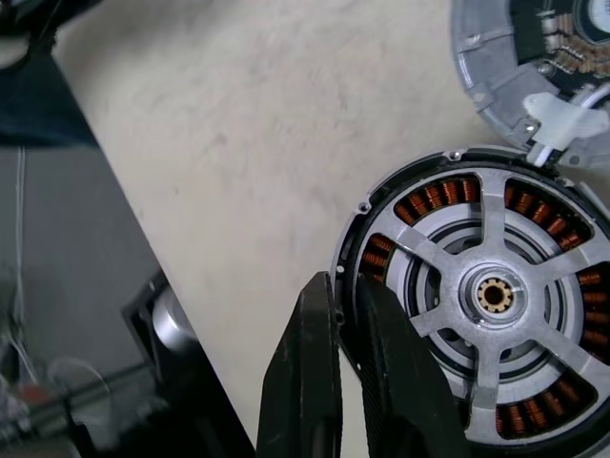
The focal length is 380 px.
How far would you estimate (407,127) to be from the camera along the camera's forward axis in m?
0.17

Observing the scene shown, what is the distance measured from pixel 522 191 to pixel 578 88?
0.03 metres

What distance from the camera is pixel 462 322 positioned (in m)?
0.10

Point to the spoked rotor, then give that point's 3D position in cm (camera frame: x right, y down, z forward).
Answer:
(491, 222), at (5.0, -0.1, 9.8)

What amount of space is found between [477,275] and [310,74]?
136mm

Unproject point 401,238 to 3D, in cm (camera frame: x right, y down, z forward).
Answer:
(2.7, 0.3, 10.1)

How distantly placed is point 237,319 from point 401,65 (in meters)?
0.15

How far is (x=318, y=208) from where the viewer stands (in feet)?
0.61

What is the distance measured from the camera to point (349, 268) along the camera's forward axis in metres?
0.10

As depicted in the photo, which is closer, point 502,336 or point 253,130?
point 502,336

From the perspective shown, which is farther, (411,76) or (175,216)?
(175,216)

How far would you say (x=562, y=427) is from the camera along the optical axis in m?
0.09

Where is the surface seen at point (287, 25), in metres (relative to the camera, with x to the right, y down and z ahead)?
(-0.007, -0.106, 0.195)

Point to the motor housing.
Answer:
[434,196]

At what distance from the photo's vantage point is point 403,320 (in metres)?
0.08

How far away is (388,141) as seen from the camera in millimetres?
172

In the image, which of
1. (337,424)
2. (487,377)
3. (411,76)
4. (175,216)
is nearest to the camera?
(337,424)

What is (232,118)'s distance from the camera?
0.692 feet

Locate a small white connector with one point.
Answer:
(562, 114)

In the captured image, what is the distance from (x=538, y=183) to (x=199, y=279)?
175 mm
